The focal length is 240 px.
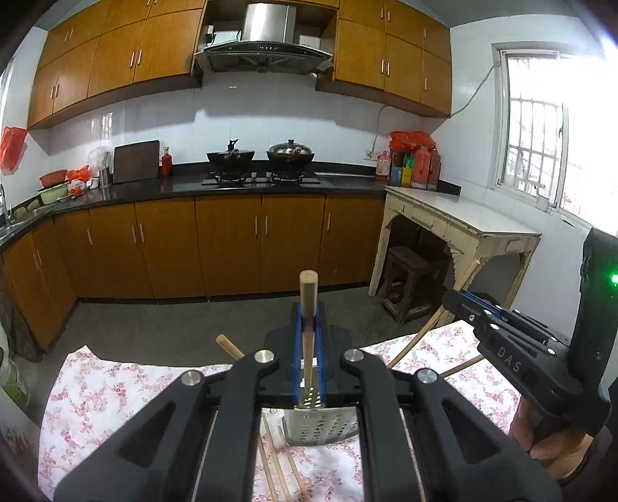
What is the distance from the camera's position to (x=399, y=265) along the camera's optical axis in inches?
52.42

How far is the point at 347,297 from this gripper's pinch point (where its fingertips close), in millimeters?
1601

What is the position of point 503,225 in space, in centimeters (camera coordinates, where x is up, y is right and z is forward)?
(13.5, 99.7, 90.1)

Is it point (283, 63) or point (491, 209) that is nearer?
point (283, 63)

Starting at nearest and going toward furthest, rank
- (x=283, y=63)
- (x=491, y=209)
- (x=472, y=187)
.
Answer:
(x=283, y=63) → (x=491, y=209) → (x=472, y=187)

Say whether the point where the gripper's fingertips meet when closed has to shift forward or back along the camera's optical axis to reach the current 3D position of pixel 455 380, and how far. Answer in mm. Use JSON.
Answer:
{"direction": "forward", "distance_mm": 248}

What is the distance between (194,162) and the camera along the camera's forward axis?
1564 millimetres

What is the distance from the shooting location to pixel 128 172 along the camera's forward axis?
4.454 feet

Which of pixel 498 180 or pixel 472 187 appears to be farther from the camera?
pixel 472 187

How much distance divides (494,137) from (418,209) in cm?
102.6

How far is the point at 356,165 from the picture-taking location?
75.52 inches

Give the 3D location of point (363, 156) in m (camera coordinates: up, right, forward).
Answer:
(0.831, 0.480, 1.908)

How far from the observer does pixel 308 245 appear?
59.11 inches

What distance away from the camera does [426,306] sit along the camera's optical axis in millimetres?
1466

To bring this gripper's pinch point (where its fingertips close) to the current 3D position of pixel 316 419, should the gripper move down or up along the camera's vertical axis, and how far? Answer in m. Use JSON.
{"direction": "down", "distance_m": 0.158}

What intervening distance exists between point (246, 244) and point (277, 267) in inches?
10.12

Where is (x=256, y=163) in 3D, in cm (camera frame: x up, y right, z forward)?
(65.9, -38.8, 165.7)

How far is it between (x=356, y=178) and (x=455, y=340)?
5.012 feet

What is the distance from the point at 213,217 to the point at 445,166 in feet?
6.259

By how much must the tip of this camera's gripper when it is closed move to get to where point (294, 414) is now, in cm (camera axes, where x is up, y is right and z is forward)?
(-14.4, -1.5, 8.7)

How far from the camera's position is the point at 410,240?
5.411 ft

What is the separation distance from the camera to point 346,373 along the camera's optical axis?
0.243ft

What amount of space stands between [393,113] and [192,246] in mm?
1963

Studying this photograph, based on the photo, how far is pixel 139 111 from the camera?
1243 mm

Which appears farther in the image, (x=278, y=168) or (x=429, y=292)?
(x=429, y=292)

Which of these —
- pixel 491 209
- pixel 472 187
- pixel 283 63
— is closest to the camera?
pixel 283 63

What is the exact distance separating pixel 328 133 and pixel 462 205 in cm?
116.7
